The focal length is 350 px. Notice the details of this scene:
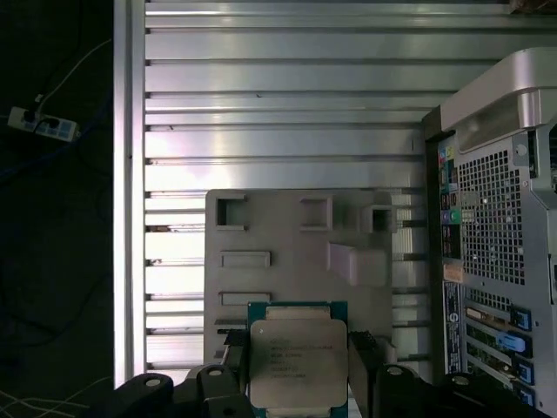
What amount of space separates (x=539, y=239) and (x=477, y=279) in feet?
0.290

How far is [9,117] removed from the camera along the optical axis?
119.2cm

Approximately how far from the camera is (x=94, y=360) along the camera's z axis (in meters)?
1.186

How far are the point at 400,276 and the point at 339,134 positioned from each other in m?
0.184

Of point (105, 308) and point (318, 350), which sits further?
point (105, 308)

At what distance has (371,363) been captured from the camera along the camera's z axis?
0.392ft

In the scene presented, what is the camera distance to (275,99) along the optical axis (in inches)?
16.23

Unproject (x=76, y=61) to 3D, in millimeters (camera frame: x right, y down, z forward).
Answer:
(-727, -545, 1222)

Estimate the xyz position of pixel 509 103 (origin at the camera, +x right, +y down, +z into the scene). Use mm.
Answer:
(183, -87, 270)

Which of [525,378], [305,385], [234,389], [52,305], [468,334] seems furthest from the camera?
[52,305]

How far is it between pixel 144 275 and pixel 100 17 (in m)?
1.240

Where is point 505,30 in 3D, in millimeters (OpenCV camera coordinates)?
(283, -228, 425)

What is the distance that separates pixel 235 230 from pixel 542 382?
284mm

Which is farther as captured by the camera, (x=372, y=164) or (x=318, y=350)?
(x=372, y=164)

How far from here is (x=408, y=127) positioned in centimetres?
41.6

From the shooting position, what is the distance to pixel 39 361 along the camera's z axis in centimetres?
118.6

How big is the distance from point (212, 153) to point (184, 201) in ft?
0.215

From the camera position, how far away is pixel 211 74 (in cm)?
41.1

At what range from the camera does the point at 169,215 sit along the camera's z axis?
1.322ft

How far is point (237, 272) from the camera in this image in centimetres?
39.4

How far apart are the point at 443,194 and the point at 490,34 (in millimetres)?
219

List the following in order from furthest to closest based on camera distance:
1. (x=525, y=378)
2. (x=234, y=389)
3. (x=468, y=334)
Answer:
(x=468, y=334) → (x=525, y=378) → (x=234, y=389)
